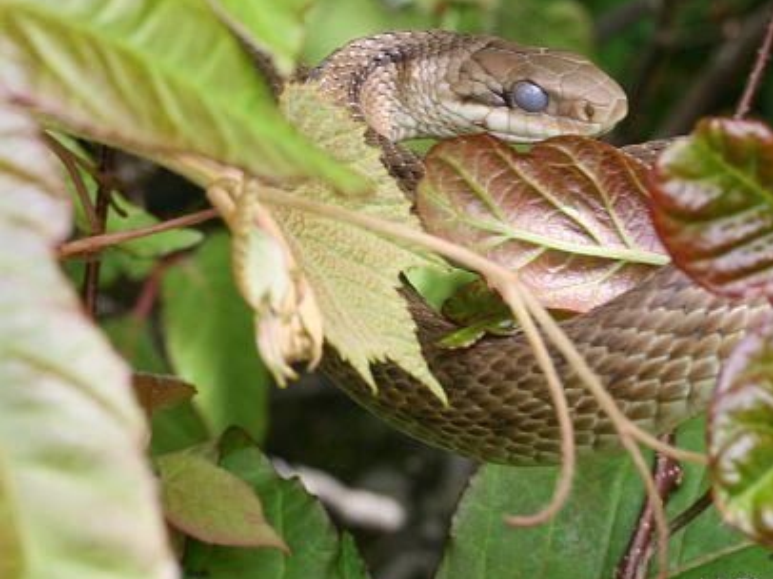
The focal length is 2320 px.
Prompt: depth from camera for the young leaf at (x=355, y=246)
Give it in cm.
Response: 42.9cm

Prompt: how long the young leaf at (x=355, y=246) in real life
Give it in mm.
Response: 62mm

